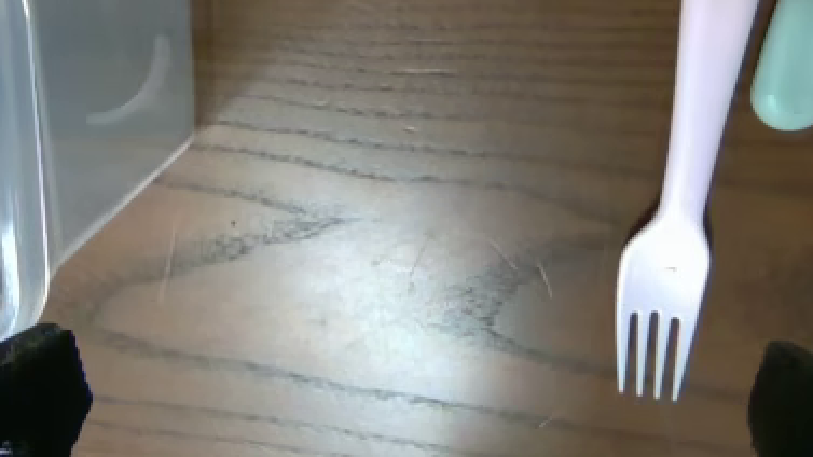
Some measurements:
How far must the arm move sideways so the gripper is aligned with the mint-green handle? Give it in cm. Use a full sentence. The lateral shift required before the jaws line up with the mint-green handle is 10.2cm to the right.
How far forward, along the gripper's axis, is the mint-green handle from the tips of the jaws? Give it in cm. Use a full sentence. The remaining forward travel before the fingers are even with the mint-green handle is 10.0cm.
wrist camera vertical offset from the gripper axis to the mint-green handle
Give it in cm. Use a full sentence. Measured in the wrist cam image, the mint-green handle's vertical distance from the end effector's aim line is 1.6cm up.
